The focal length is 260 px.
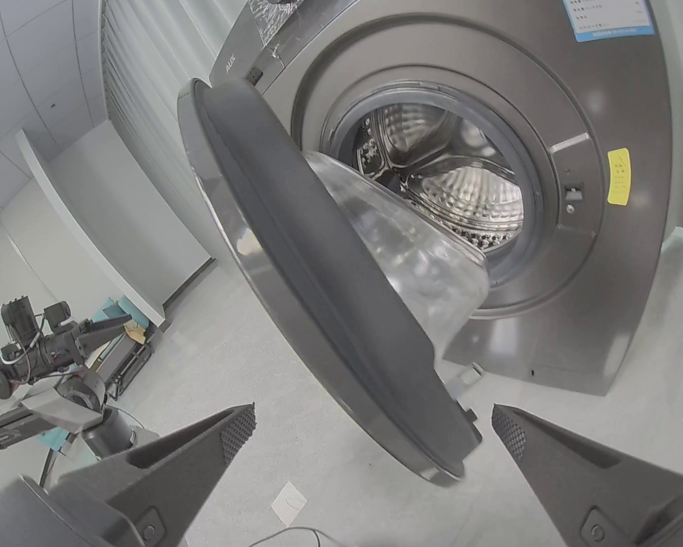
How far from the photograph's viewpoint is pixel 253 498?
1.952 feet

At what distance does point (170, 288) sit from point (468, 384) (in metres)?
3.429

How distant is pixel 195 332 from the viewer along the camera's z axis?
1897 millimetres

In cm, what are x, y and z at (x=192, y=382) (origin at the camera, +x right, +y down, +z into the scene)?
(-88.4, 62.5, 132.6)

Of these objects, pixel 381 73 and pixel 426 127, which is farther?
pixel 426 127

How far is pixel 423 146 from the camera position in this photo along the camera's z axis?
554 mm

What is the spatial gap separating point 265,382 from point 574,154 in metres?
1.136

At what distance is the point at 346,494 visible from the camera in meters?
0.495

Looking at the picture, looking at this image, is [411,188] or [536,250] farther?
[411,188]

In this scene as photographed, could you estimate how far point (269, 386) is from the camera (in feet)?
3.183

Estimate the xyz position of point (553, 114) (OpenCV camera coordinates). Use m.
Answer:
(0.180, -0.141, 0.156)

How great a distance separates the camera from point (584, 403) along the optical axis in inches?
13.73

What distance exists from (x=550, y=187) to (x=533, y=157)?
0.037 meters

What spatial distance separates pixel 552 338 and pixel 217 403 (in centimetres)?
126.7

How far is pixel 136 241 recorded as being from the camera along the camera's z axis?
2.627 meters

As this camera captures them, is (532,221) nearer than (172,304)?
Yes

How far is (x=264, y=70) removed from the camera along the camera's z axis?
30.9 cm
